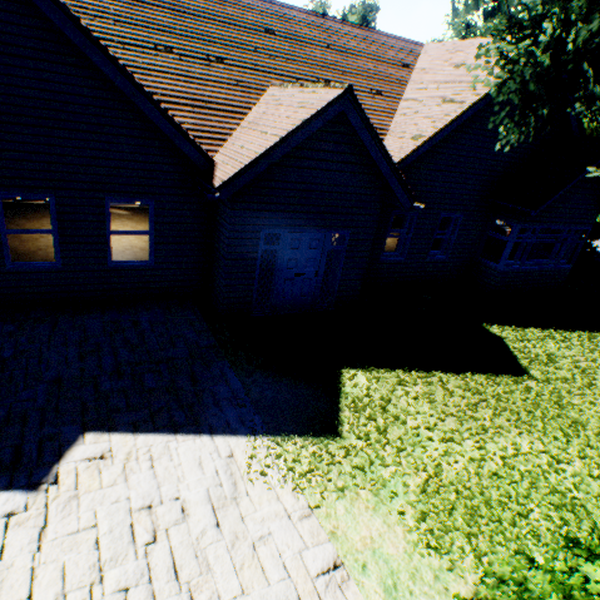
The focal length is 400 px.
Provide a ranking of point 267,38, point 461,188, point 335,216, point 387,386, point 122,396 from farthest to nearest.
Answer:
point 461,188, point 267,38, point 335,216, point 387,386, point 122,396

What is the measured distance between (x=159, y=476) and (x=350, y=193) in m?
7.58

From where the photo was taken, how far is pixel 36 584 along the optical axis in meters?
3.91

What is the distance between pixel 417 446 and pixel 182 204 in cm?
717

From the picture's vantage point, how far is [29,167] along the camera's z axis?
7656 millimetres

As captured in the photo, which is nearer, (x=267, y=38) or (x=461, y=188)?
(x=267, y=38)

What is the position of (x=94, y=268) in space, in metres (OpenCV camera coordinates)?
(-4.78, -0.72, 9.04)

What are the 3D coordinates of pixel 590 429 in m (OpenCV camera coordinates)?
(5.67, 2.54, 8.17)

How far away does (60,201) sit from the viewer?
8.15 m

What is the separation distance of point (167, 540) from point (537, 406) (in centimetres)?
764

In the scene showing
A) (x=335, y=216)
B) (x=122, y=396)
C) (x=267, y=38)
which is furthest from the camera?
(x=267, y=38)

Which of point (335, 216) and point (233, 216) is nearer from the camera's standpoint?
point (233, 216)

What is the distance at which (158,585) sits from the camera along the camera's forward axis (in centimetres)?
414

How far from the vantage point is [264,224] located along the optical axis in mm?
9327

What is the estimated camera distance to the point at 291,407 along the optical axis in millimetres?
7116

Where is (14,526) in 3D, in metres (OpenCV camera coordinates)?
(-3.33, 2.64, 4.39)

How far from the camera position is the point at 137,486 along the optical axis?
516cm

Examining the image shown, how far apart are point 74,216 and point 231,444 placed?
5.98 m

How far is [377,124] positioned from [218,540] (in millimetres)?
11790

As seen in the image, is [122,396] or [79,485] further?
[122,396]

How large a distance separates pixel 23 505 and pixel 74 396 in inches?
81.9

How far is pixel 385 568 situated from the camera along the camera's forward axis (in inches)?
190

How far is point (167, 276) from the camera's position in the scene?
995 centimetres
